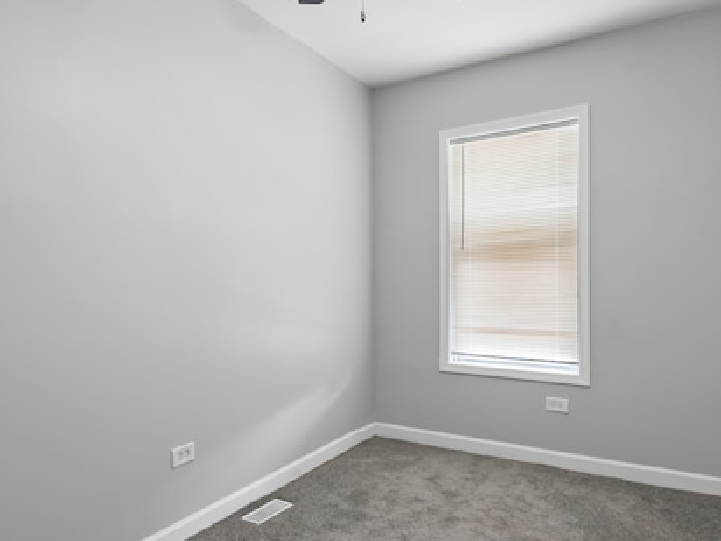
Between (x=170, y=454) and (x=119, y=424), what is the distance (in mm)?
342

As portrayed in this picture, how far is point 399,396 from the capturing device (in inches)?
166

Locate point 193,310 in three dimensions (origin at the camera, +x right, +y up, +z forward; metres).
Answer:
(-0.84, -0.20, 2.65)

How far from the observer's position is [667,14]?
3301 millimetres

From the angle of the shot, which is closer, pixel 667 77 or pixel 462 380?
pixel 667 77

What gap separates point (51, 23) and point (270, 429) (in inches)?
91.0

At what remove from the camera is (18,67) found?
1934mm

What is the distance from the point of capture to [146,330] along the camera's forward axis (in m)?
2.40

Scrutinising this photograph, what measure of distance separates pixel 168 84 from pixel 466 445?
3.03m

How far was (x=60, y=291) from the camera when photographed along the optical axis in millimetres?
2055

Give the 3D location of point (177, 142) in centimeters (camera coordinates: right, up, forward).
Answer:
(-88, 61, 258)

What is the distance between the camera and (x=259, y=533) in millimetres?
2643

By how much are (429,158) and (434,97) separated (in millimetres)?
447

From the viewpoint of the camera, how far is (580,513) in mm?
2921

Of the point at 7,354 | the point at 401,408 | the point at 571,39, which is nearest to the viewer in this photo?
the point at 7,354

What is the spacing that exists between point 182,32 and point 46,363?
5.47 feet

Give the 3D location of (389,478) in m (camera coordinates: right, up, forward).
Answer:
(0.17, -1.31, 3.40)

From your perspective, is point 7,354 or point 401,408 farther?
point 401,408

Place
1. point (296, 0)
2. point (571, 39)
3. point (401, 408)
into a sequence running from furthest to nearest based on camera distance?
point (401, 408)
point (571, 39)
point (296, 0)

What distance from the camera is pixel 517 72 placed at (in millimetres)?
3795

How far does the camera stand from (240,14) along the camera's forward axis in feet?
9.86

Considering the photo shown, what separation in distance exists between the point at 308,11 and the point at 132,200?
1.57 metres

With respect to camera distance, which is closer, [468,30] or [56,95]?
[56,95]
